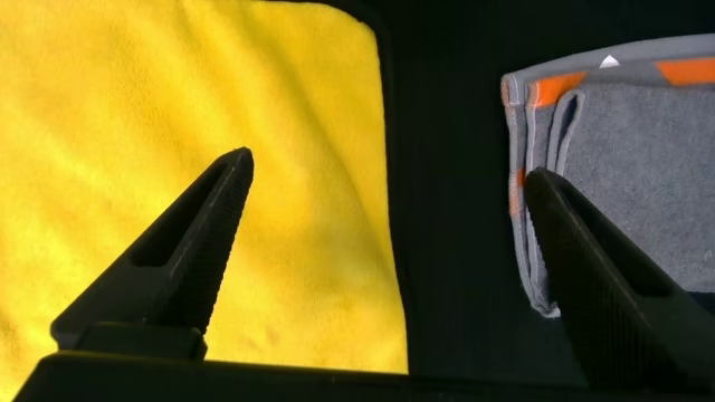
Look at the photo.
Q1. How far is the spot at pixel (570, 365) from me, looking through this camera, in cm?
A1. 27.4 centimetres

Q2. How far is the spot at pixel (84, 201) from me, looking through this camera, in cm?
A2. 20.9 centimetres

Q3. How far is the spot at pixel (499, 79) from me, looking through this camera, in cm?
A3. 23.9 centimetres

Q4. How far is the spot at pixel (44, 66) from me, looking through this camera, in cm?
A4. 19.7 centimetres

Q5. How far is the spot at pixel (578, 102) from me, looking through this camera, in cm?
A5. 23.5 centimetres

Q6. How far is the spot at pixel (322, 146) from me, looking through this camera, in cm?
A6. 22.7 centimetres

